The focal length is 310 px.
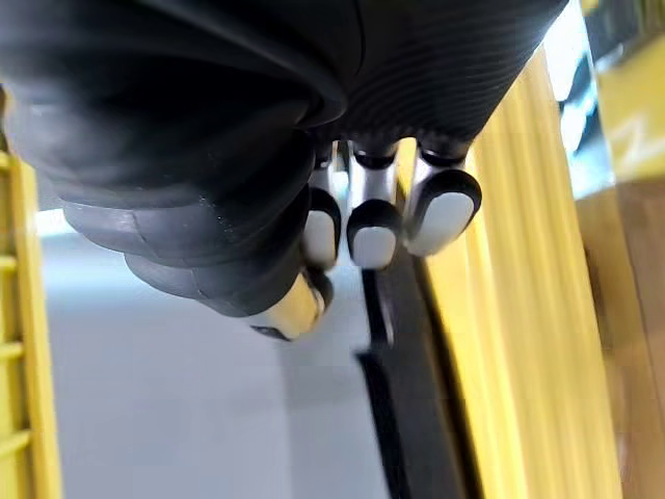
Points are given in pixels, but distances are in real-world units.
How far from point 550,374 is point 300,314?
161 millimetres

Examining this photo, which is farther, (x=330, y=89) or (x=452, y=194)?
(x=452, y=194)

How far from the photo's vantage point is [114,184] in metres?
0.045

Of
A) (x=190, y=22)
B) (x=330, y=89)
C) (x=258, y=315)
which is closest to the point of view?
(x=190, y=22)

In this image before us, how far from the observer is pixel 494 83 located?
68 mm

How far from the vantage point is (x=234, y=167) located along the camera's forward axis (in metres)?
0.052

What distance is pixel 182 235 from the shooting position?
0.055 meters

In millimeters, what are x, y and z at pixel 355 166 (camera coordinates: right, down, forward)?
(11, -35, 117)

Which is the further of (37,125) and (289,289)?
(289,289)

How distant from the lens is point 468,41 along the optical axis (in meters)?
0.056

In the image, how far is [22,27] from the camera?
1.29 inches

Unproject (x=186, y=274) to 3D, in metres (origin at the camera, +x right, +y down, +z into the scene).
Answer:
(-0.029, 0.003, 0.065)

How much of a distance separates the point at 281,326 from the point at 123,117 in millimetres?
78

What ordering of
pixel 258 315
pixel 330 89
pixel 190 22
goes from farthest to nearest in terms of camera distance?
pixel 258 315, pixel 330 89, pixel 190 22

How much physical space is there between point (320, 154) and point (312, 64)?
51 mm

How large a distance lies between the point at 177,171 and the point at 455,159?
84 mm

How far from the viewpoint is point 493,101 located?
0.075m

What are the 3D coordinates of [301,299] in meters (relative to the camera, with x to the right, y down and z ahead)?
(-0.008, 0.013, 0.106)

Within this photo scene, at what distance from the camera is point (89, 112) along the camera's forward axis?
39mm

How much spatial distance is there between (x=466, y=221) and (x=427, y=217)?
0.015 m

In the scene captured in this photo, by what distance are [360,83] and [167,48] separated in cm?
4.0

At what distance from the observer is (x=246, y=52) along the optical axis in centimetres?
4.5

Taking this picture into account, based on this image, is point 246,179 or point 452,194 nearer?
point 246,179
